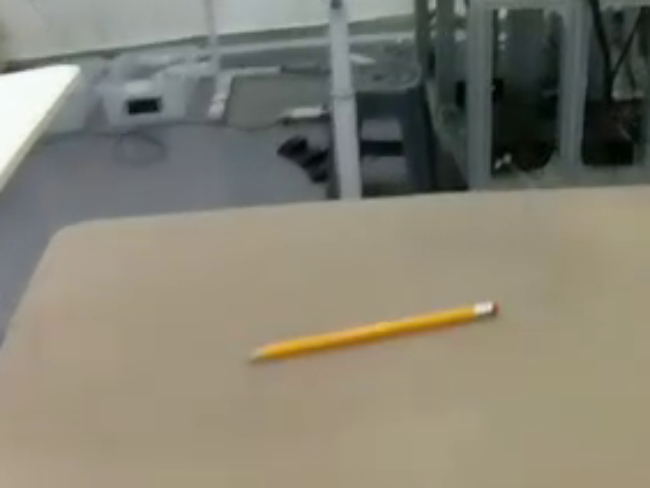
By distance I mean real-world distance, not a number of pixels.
Input: How far is the point at (296, 56) located from the point at (556, 56)? No need to be exact. Write numbers in words.
Output: six feet
Input: hey which is further back, the point at (157, 42) or the point at (556, 56)
Output: the point at (157, 42)
Input: What distance separates the point at (512, 120) from the camera? No need to be exact. Write numbers in words.
Output: eight feet
Input: Work out how far the point at (296, 56) is from the camera's viewpoint. No need to be exact. Write numbers in words.
Output: thirteen feet
Input: Estimate how far the point at (450, 231) lies from the point at (157, 42) in the physical scene. No need to be exact. Write numbers in words.
Output: twelve feet
Input: How far back from the lens is the point at (450, 231)? No need to be exact. Write numbers in words.
Output: two feet
Input: Distance of the point at (512, 120) relative to the point at (517, 394)? No need to be exact. Write numbers in words.
Output: seven feet
